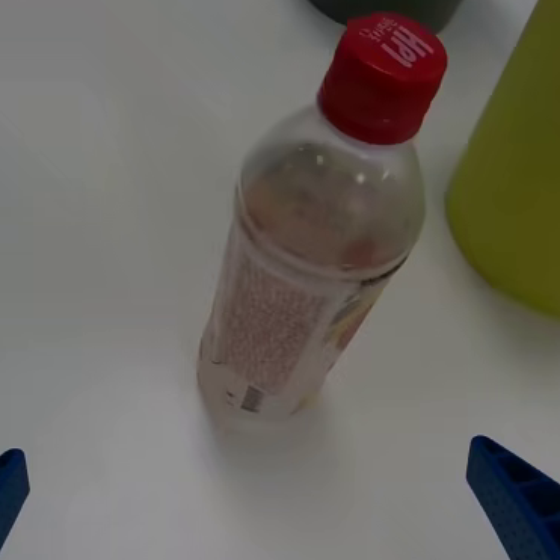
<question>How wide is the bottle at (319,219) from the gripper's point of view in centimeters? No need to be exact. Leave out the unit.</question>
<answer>6</answer>
